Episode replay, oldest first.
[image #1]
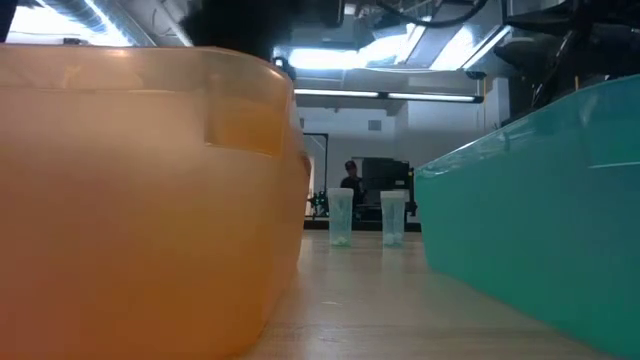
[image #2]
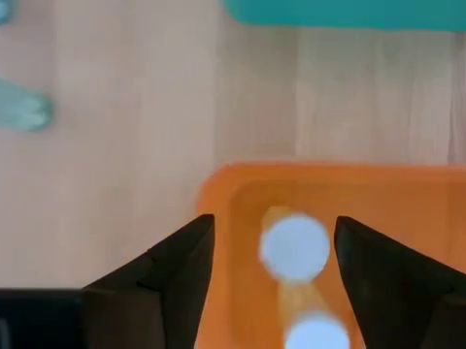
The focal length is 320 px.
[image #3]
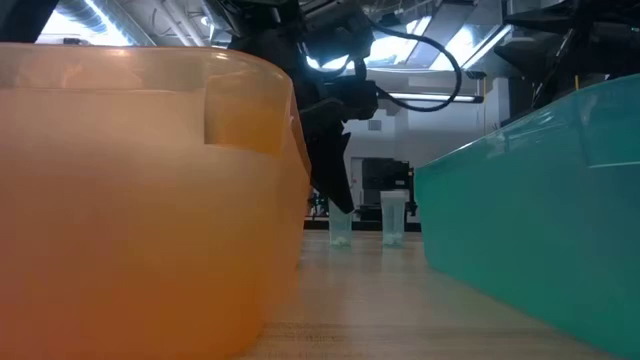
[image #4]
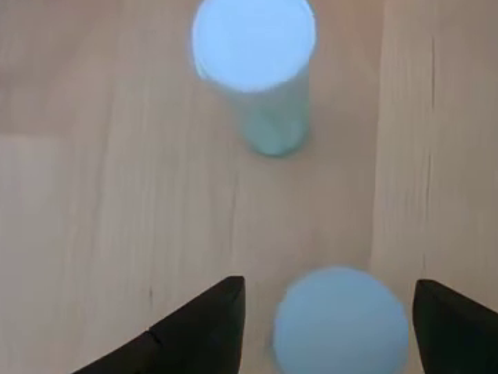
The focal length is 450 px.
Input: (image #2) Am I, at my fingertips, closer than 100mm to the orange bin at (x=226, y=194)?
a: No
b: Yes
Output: b
